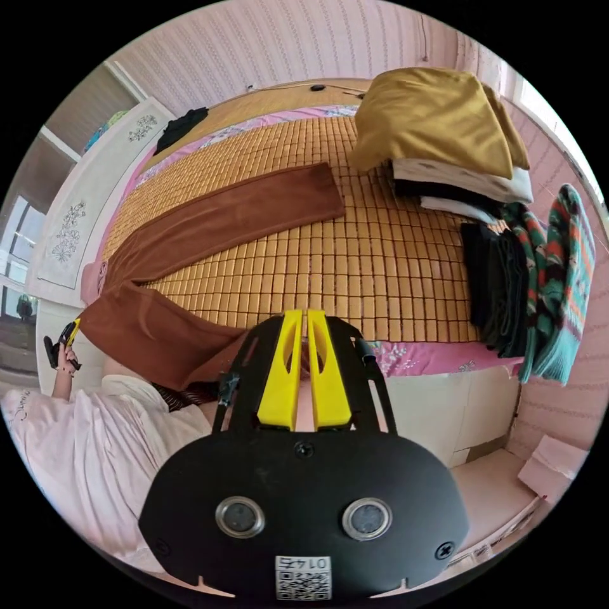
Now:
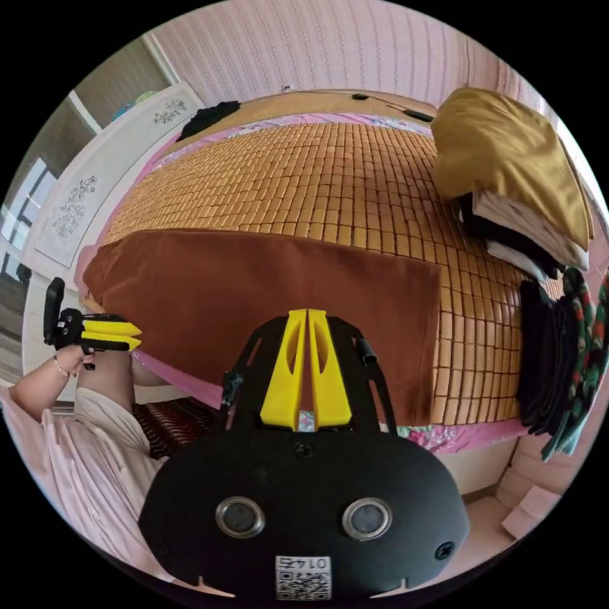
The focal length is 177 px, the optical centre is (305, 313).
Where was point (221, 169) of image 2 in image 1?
[199, 179]
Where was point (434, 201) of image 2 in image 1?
[371, 175]
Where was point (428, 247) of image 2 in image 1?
[361, 212]
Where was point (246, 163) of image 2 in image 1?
[219, 171]
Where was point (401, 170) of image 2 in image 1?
[344, 155]
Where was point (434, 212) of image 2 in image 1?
[370, 183]
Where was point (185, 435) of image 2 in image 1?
[199, 397]
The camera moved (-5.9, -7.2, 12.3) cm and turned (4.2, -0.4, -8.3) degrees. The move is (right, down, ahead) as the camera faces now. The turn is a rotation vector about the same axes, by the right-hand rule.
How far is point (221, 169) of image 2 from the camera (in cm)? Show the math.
Match in image 1: (199, 179)
Lens distortion: too large to triangulate
Depth by eye ≈ 45.1 cm
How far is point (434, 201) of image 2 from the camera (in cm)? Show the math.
Match in image 1: (371, 175)
Lens distortion: too large to triangulate
Depth by eye ≈ 30.3 cm
